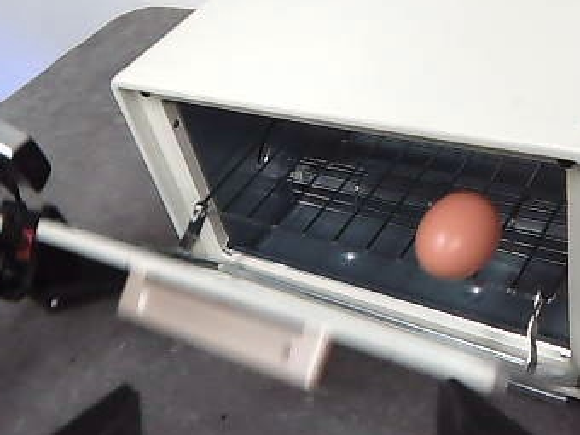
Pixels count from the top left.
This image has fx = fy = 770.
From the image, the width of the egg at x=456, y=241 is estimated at 4.8 cm.
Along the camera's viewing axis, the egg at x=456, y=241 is 43.9 cm out.
